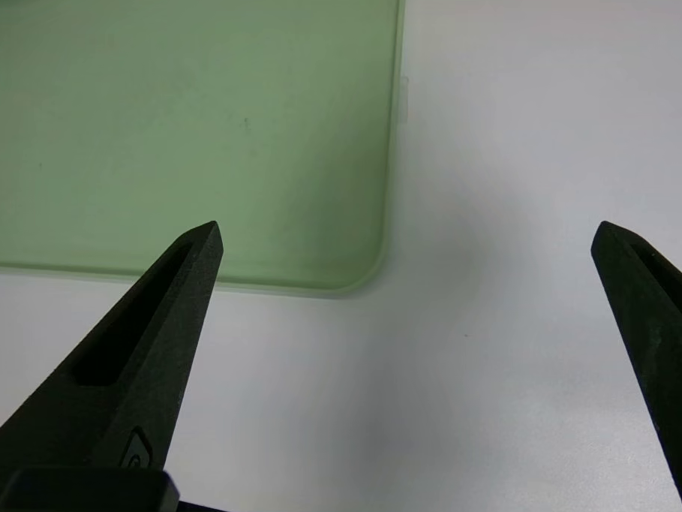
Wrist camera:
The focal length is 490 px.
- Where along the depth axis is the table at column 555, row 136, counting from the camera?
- 27.4 cm
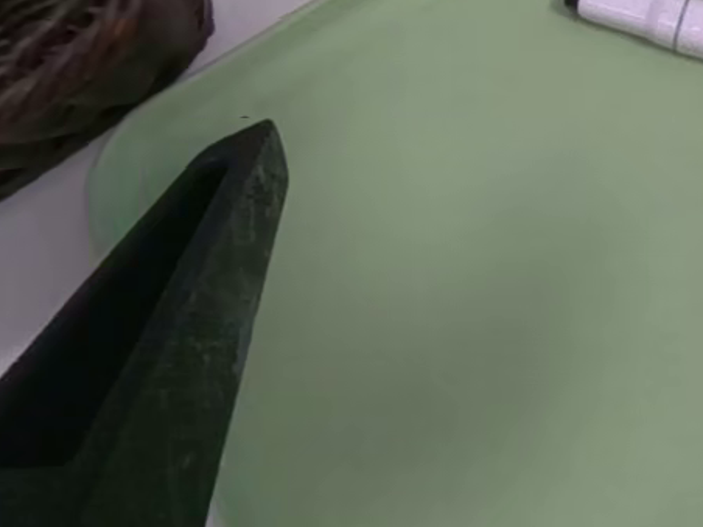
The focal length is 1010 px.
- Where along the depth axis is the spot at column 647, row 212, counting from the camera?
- 29.2 cm
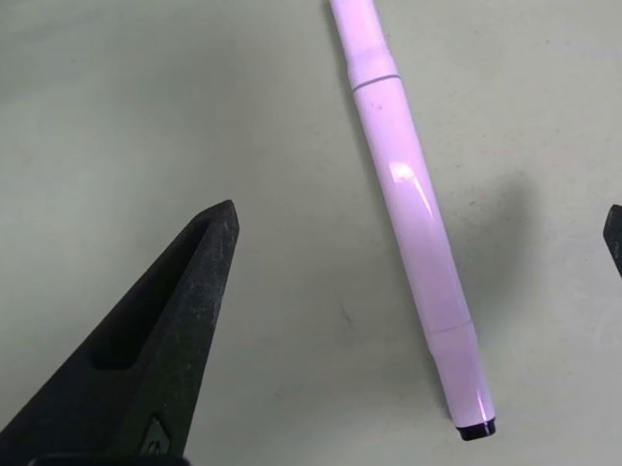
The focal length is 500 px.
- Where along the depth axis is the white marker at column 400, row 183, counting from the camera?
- 15.5 cm
